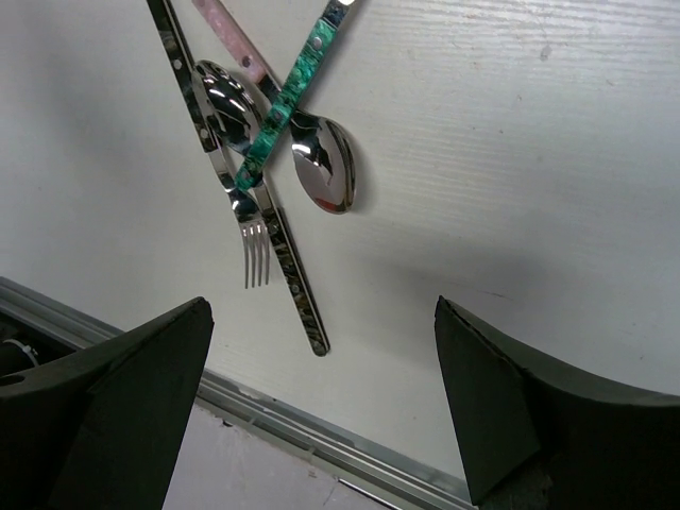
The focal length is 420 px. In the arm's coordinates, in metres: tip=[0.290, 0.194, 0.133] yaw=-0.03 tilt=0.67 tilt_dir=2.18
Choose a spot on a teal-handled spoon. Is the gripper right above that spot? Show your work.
Teal-handled spoon: at (322, 36)
Where the gripper would land: (416, 225)
Offset right in the image ≈ -0.053 m
Offset up in the image ≈ 0.102 m
Image right, in the arm's axes = (cos(yaw), sin(yaw)) = (cos(-0.03), sin(-0.03)) = (1.000, -0.030)
Image up, in the arm's axes = (-sin(yaw), cos(yaw)) = (0.030, 1.000)
Move = offset right * image right + offset up * image up = -0.053 * (1.000, -0.030) + 0.102 * (0.030, 1.000) = (-0.050, 0.104) m
Goal = tip + move = (0.290, 0.194) + (-0.050, 0.104) = (0.240, 0.298) m
Distance to move = sqrt((-0.050)^2 + 0.104^2) = 0.115 m
Lined up (within 0.02 m)? 0.115 >= 0.02, so no
